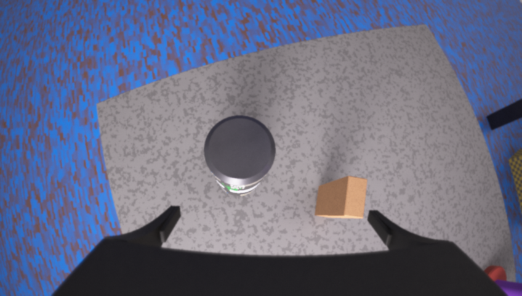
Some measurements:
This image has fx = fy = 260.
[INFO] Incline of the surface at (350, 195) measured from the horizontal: 1 deg
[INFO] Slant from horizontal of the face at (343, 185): 90 deg
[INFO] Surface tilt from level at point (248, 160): 0 deg
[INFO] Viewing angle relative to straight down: 15 deg
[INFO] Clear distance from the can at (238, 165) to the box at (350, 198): 7 centimetres
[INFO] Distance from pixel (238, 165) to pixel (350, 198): 11 centimetres
